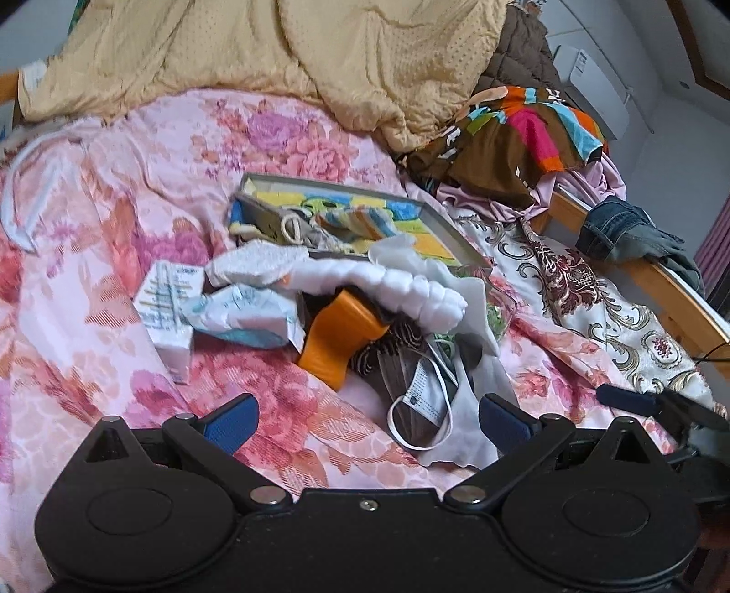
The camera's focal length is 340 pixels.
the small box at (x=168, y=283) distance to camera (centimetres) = 24.3
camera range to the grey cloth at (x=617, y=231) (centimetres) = 50.1
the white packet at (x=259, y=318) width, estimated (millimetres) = 42
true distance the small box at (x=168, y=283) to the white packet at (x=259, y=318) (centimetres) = 9.5
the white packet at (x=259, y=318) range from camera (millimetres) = 225
